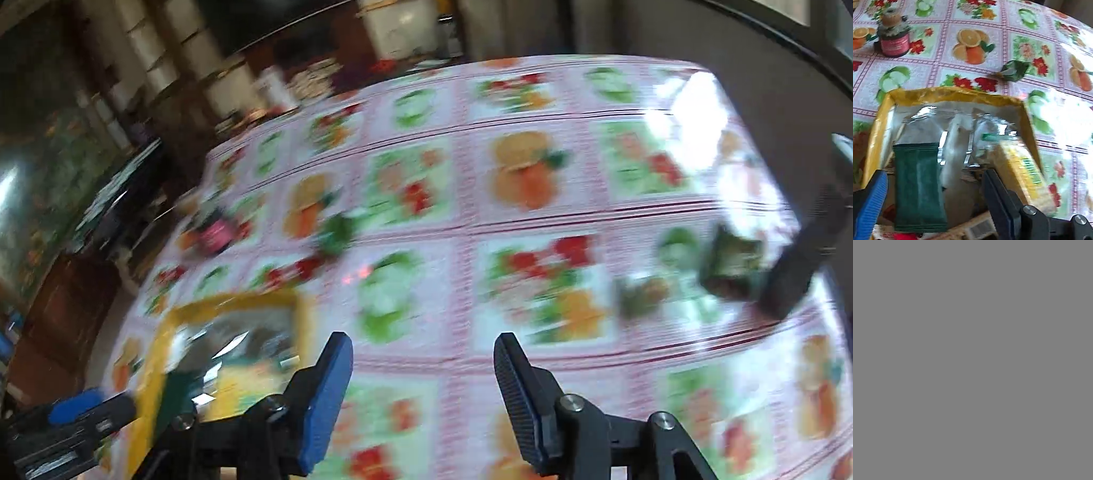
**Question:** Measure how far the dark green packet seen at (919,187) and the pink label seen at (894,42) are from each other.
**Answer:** I get 9.4 inches.

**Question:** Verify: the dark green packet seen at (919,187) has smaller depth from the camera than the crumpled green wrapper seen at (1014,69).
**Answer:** Yes

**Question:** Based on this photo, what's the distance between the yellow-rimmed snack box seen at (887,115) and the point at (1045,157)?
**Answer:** Close to 8.6 inches.

